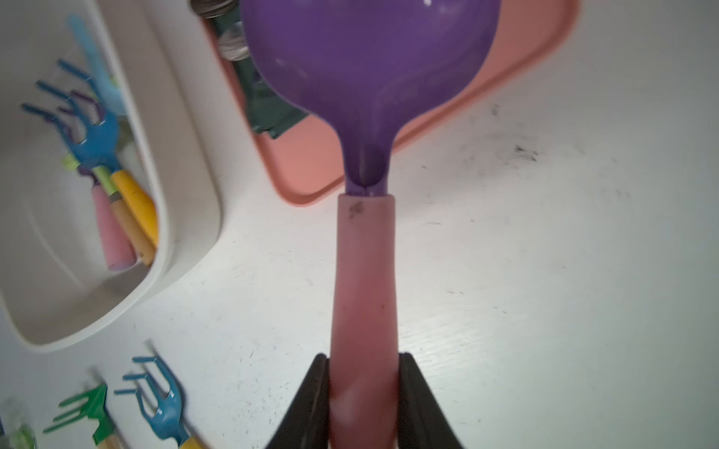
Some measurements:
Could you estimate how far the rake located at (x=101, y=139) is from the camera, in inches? Estimated at 10.9 inches.
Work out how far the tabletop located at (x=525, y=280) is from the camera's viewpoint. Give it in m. Close to 0.196 meters.
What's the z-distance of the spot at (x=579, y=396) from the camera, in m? Estimated at 0.190 meters.
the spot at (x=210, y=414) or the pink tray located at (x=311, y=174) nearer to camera The pink tray located at (x=311, y=174), I think.
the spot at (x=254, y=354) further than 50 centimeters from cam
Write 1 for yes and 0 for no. 0
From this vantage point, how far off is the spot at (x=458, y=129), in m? 0.204 meters or so.
